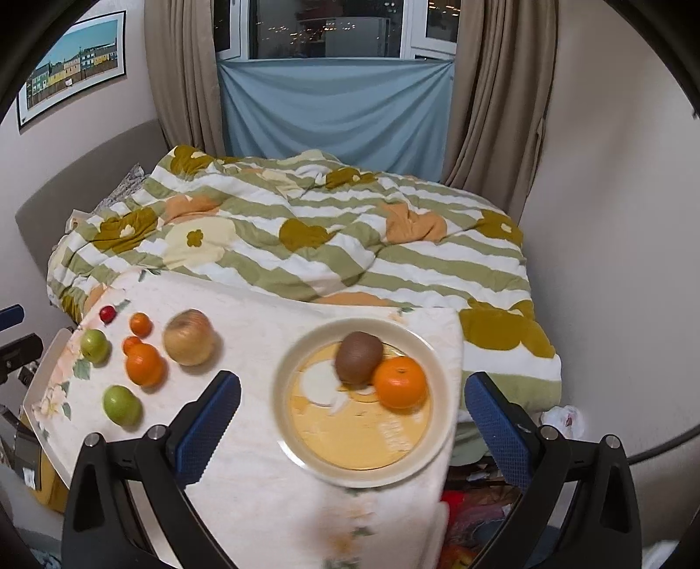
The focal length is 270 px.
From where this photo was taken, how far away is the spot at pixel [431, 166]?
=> 51.6 inches from the camera.
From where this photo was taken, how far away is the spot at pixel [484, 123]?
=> 35.7 inches from the camera.
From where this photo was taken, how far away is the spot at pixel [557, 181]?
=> 28.6 inches from the camera.
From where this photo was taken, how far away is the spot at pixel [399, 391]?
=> 10.1 inches from the camera.
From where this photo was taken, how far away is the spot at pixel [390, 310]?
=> 15.4 inches from the camera.
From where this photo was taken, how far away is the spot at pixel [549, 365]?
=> 16.0 inches from the camera.
